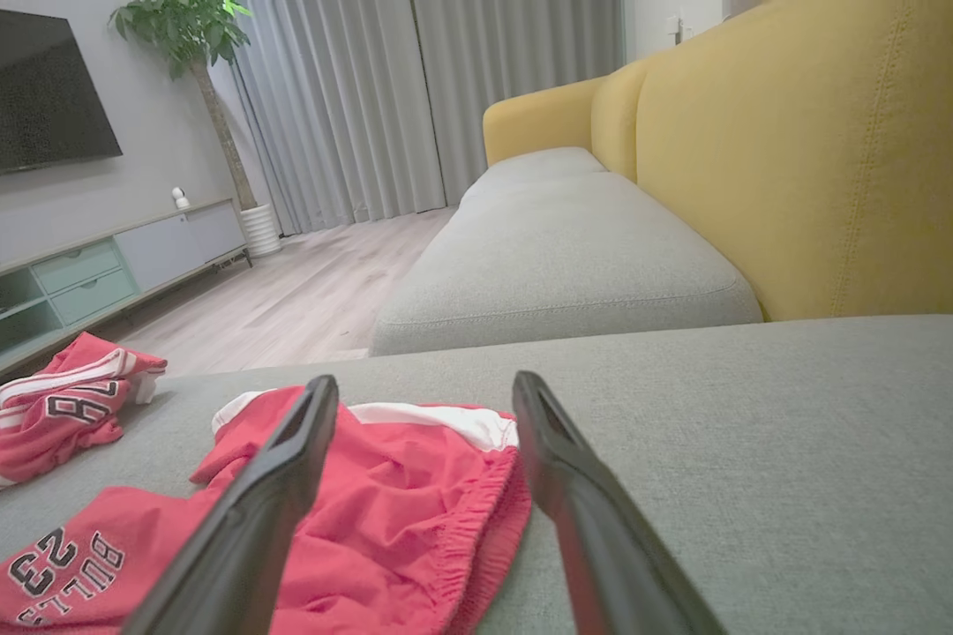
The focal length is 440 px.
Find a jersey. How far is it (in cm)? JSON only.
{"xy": [47, 414], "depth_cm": 40.6}
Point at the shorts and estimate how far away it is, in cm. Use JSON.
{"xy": [384, 520], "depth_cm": 22.5}
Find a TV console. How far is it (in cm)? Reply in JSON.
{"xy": [30, 292], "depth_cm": 188.2}
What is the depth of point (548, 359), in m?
0.403
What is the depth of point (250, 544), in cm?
6.7
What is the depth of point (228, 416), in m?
0.374
